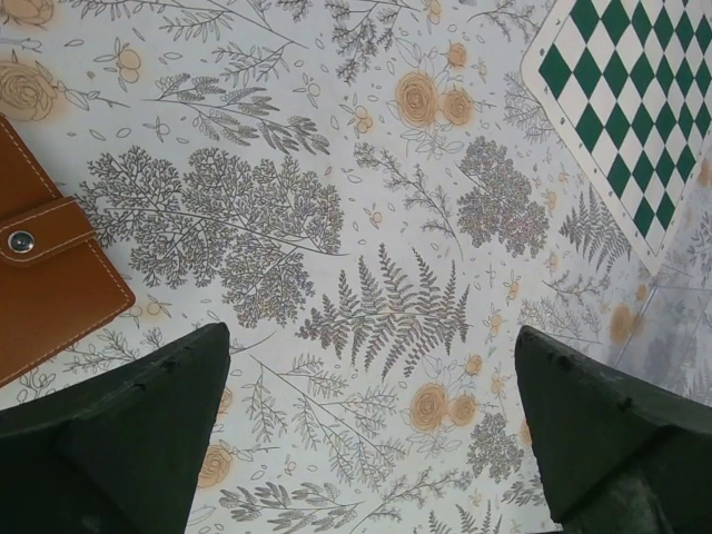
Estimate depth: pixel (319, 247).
317 millimetres.
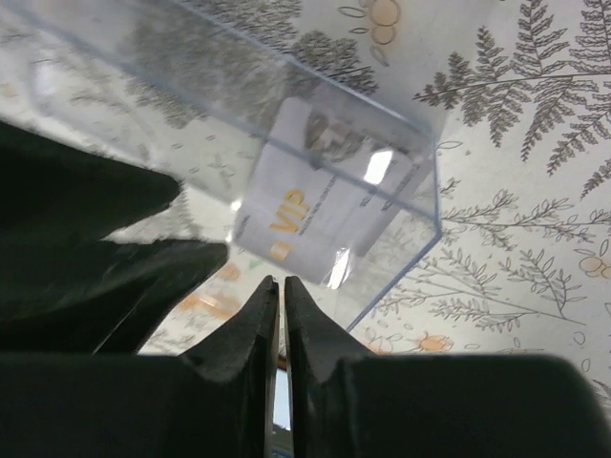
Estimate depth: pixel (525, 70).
154 millimetres.
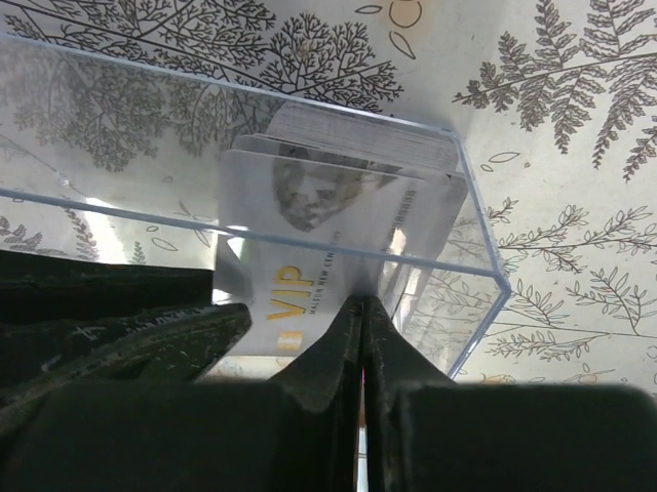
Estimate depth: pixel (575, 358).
204 millimetres.
